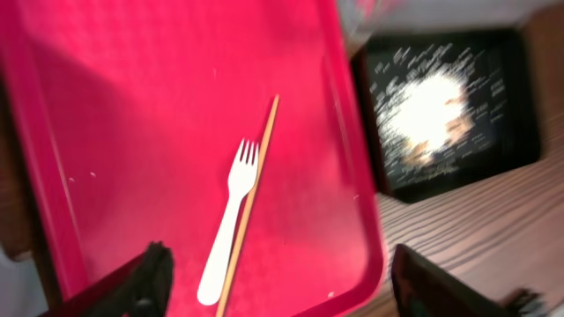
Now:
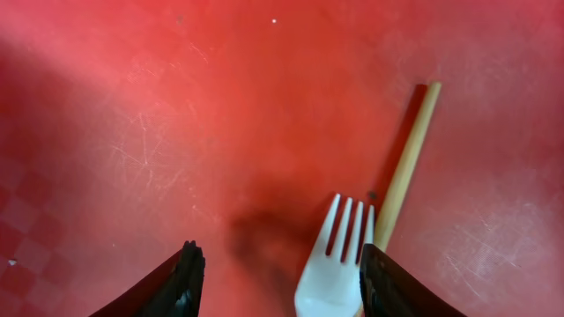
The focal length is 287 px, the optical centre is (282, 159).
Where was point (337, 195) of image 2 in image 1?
[243, 137]
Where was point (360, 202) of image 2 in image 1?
[253, 141]
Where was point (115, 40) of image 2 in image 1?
[147, 74]
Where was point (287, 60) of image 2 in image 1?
[220, 85]
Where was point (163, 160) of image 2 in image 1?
[168, 124]
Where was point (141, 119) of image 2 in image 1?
[158, 107]
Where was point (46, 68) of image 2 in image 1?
[115, 84]
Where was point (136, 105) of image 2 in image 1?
[156, 101]
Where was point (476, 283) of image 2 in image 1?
[303, 176]
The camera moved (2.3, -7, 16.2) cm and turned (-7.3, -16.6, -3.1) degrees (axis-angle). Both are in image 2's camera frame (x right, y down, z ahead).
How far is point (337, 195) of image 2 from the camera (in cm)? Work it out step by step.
Same point in image 1: (243, 137)
Lens distortion: small
Corrected for the turn = (243, 137) rotated by (7.3, 16.6, 3.1) degrees = (329, 99)
Shift in y = 99 − 195 = -96 px
Pixels from centre = 99 − 159 = -60 px
Depth = (focal length × move down − pixels from centre × move ahead) / shift = (287 × (-7) − (-60) × 16.2) / (-96) = (-2009 − (-972)) / (-96) = -1037 / (-96) = 10.8 cm
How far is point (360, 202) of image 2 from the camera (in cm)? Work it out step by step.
Same point in image 1: (253, 141)
Lens distortion: small
Corrected for the turn = (253, 141) rotated by (7.3, 16.6, 3.1) degrees = (339, 104)
Shift in y = 104 − 202 = -98 px
Pixels from centre = 104 − 159 = -55 px
Depth = (focal length × move down − pixels from centre × move ahead) / shift = (287 × (-7) − (-55) × 16.2) / (-98) = (-2009 − (-891)) / (-98) = -1118 / (-98) = 11.4 cm
